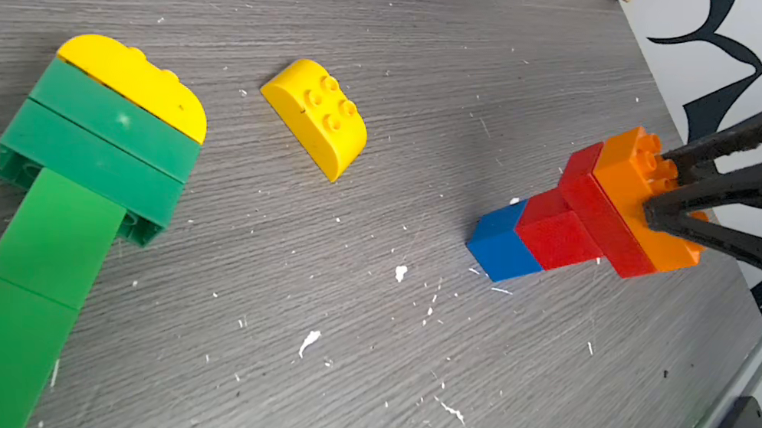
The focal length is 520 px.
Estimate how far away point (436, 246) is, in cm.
32.1
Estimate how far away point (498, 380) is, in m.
0.32
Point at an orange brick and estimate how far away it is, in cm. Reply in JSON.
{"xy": [632, 171], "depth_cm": 24.9}
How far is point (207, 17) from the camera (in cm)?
28.0
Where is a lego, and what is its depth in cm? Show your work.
Position in the image: (320, 113)
Opposite edges: (285, 68), (354, 158)
Apparent span = sqrt((354 - 285)^2 + (158 - 68)^2) = 113 px
True span: about 5.9 cm
Distance = focal length * true span / apparent span = 520 * 5.9 / 113 = 27.2 cm
